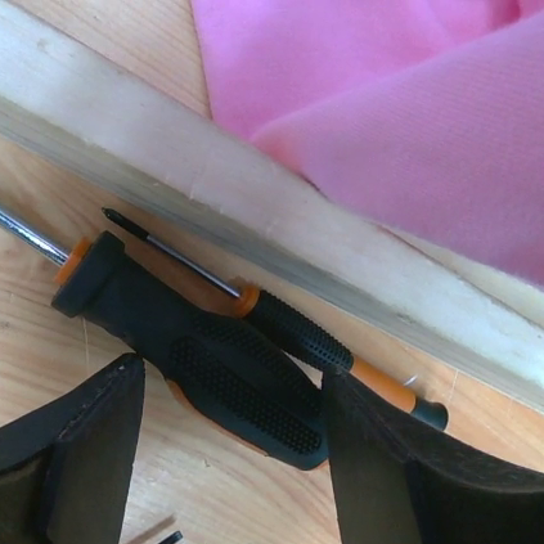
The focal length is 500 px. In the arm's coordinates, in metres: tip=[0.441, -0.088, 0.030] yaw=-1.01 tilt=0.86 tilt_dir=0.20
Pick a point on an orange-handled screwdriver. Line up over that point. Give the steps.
Orange-handled screwdriver: pixel (300, 337)
Going straight down, the gripper lands at: (230, 373)
Gap right in the image ≈ 0.025 m
Gap up in the image ≈ 0.009 m
Image right, in the arm's axes = (cos(yaw), sin(yaw)) = (cos(-1.01), sin(-1.01)) = (0.532, -0.847)
Image up, in the arm's axes = (-sin(yaw), cos(yaw)) = (0.847, 0.532)
Move = gap right * image right + gap up * image up = 0.025 * (0.532, -0.847) + 0.009 * (0.847, 0.532) = (0.021, -0.016) m
New position = tip + move = (0.441, -0.088) + (0.021, -0.016) = (0.462, -0.104) m
Length of the move = sqrt(0.021^2 + (-0.016)^2) = 0.026 m
Lined up to begin with (within 0.02 m)? 0.026 >= 0.02, so no
